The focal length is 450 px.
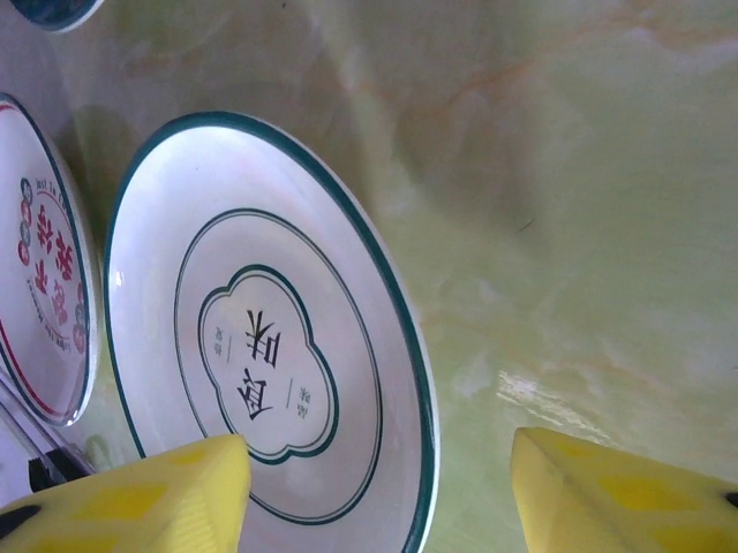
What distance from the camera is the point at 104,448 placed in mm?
296

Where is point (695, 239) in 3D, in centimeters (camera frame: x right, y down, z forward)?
(6.3, -0.7, 8.6)

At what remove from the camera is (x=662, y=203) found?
8.8 cm

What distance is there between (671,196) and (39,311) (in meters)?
0.384

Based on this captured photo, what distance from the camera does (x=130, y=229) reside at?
0.634ft

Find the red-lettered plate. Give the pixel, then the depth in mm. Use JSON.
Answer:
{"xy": [47, 300], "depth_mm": 309}

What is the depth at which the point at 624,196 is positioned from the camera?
0.092 m

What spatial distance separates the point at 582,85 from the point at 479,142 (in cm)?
2.5

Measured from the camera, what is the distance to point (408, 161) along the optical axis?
4.81 inches

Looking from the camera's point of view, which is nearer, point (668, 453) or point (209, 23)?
point (668, 453)

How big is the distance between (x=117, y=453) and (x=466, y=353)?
265 millimetres

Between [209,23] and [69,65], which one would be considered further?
[69,65]

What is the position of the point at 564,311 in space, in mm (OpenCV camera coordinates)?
(44, 8, 103)

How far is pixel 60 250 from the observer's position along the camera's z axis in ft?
0.922

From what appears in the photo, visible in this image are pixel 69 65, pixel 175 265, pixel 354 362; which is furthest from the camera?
pixel 69 65

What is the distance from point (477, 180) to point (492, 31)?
0.112ft

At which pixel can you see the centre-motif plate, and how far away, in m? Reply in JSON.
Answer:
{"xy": [265, 333], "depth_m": 0.164}

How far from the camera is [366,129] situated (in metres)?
0.129

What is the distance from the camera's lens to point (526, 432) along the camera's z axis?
0.087 m
